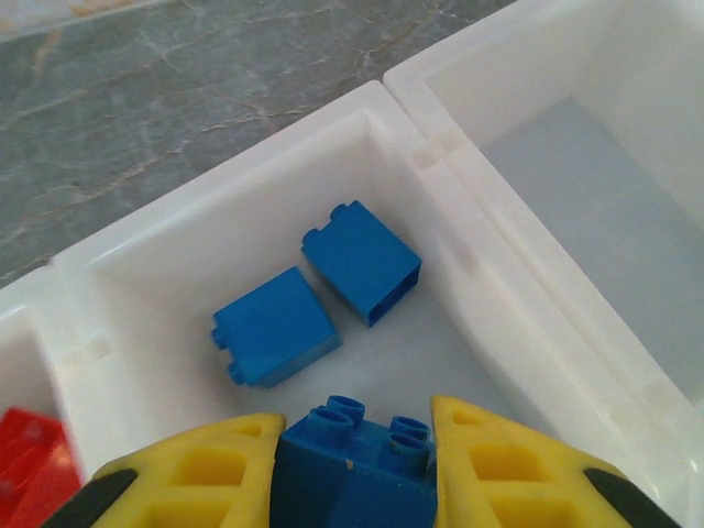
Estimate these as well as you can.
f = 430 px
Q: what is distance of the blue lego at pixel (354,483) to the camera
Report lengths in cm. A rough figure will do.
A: Its depth is about 7 centimetres.
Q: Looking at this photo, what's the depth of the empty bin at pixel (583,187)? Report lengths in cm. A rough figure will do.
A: That's 21 centimetres.
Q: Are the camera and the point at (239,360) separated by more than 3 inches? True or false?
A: true
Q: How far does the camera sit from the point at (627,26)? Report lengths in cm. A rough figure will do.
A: It's 17 centimetres away.
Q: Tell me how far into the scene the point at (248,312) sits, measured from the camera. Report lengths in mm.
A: I'd estimate 169 millimetres.
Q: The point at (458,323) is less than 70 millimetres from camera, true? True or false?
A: false
